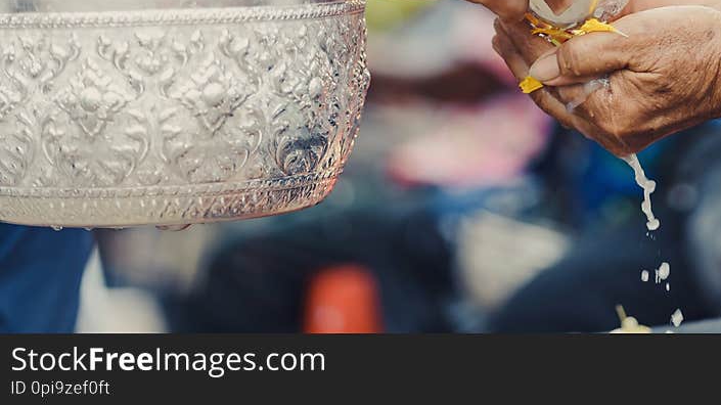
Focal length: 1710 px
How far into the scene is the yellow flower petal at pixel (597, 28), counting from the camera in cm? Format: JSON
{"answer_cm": 93.0}
